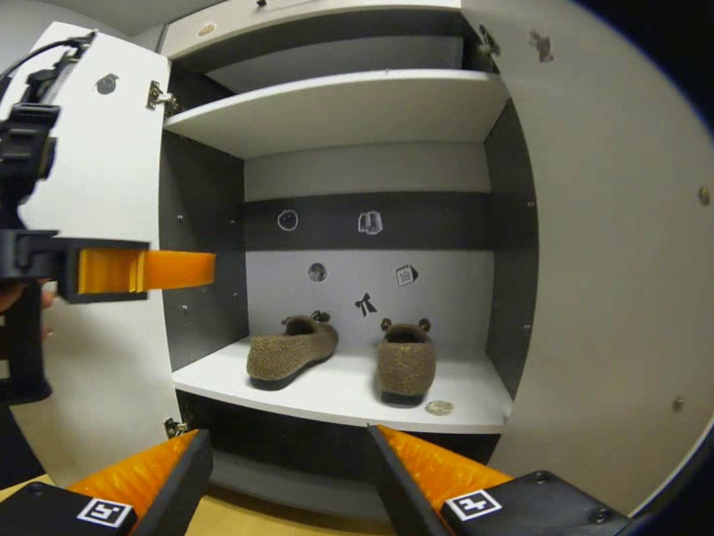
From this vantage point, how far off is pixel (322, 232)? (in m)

Around 0.607 metres

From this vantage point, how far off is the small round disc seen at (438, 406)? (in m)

Around 0.346 metres

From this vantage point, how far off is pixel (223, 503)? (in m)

Around 0.396 metres

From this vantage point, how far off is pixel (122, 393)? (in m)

Around 0.280 metres

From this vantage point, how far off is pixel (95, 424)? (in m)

Around 0.226 metres

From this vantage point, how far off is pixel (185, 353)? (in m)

Around 0.429 metres

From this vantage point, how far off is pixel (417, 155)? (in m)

Around 0.569 metres

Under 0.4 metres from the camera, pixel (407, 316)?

No

